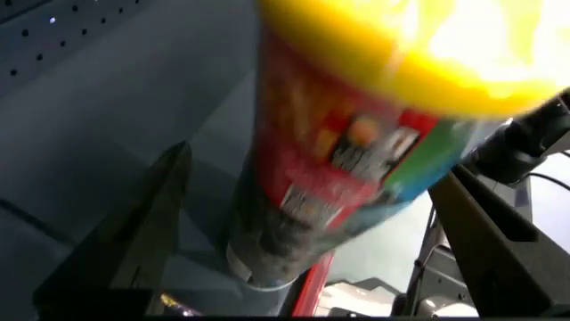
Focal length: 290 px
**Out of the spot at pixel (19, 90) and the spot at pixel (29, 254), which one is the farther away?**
spot at pixel (19, 90)

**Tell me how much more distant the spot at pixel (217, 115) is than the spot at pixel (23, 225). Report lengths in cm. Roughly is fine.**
8

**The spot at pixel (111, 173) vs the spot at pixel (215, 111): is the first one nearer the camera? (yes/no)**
Yes.

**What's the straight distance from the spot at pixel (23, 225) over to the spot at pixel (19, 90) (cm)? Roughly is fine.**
13

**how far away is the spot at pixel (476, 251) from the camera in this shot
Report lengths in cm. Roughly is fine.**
9

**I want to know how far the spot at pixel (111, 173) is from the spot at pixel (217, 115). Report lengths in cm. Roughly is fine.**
11

